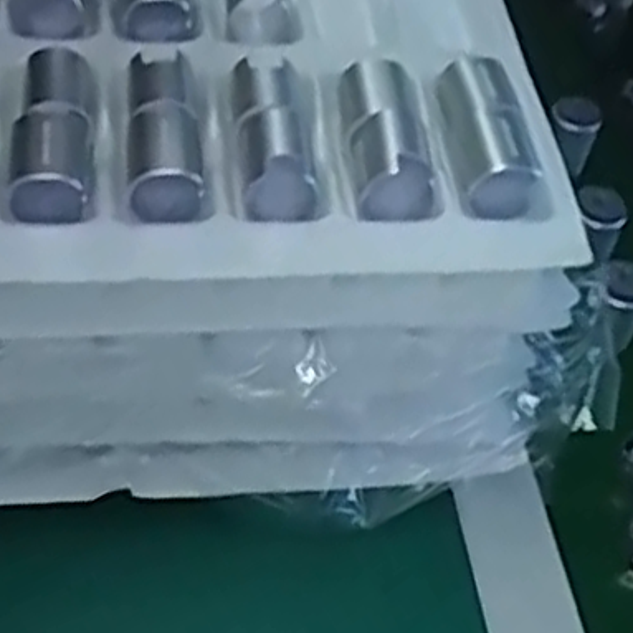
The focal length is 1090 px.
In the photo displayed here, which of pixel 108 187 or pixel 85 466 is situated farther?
pixel 85 466

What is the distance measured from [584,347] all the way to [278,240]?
0.447ft

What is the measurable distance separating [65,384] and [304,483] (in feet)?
0.375

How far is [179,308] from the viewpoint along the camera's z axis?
15.90 inches

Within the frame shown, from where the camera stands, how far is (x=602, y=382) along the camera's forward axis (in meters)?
0.446

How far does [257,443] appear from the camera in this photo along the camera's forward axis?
0.458 m

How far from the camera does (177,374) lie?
43.0 centimetres

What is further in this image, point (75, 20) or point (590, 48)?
point (590, 48)

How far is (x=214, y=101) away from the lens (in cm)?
44.3

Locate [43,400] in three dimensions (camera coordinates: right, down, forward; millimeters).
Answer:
(-109, 34, 424)

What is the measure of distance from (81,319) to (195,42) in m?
0.144

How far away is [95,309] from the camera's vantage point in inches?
15.75

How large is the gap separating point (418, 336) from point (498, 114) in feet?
0.306

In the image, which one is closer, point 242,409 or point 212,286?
point 212,286

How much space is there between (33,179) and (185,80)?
82 millimetres

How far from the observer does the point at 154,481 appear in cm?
46.1

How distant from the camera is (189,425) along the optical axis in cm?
44.9

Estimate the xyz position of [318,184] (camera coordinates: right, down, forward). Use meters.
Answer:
(0.000, -0.050, 0.421)

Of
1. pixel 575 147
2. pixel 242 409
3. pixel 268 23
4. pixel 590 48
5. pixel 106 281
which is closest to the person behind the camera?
pixel 106 281

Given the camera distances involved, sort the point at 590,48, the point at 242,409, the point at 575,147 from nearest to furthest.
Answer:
1. the point at 242,409
2. the point at 575,147
3. the point at 590,48

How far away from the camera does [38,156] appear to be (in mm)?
393

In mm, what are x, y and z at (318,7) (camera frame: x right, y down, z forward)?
(0, -139, 512)

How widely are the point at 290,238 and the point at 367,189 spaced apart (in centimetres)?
3.9
